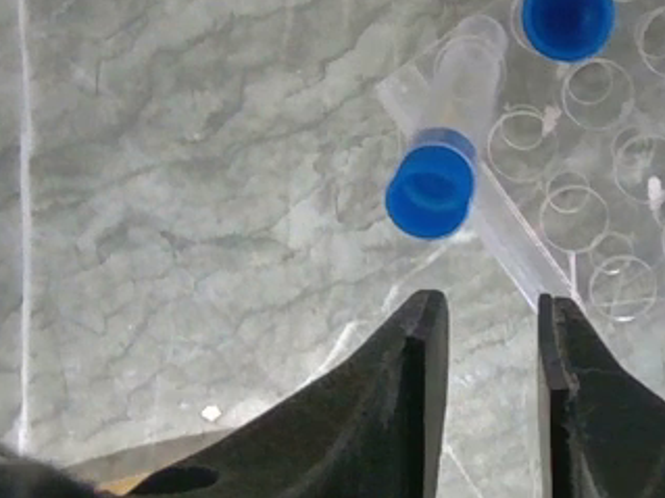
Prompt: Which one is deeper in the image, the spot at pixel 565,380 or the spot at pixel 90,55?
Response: The spot at pixel 90,55.

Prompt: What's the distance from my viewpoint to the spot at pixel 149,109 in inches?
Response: 9.1 in.

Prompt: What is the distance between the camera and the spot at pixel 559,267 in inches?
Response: 8.8 in.

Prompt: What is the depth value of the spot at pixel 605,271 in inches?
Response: 8.7 in.

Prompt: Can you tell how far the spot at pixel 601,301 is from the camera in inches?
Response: 8.8 in.

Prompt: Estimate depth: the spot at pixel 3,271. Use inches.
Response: 9.9 in.

